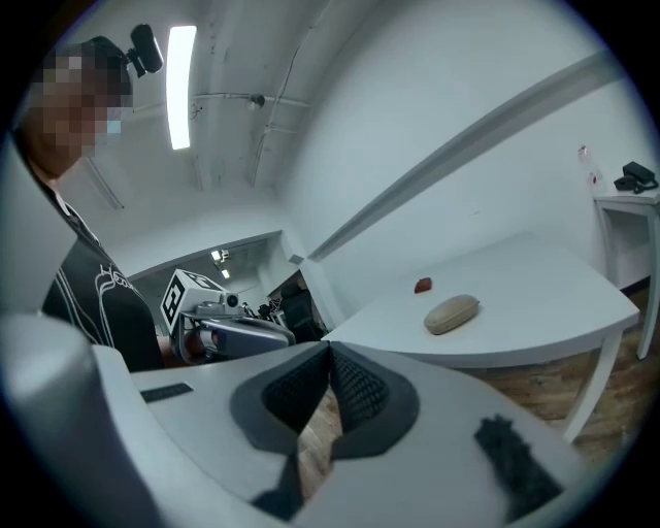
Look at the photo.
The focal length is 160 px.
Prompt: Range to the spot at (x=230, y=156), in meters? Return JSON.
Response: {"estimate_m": 1.76}

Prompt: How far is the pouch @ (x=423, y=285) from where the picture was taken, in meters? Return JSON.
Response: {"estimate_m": 0.76}

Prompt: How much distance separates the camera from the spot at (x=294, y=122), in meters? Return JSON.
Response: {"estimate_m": 1.53}

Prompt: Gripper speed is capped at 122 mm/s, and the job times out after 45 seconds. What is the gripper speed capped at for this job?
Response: The gripper speed is capped at 122 mm/s.

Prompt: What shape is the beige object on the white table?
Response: A rounded, elongated oval

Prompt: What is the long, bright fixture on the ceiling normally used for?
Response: Lighting the room

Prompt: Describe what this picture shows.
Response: A wide-angle view past a gripper's open jaws shows a white table with a beige oval object and a small reddish item on it, while a person in a dark shirt stands at the left holding a device with a black-and-white marker cube.

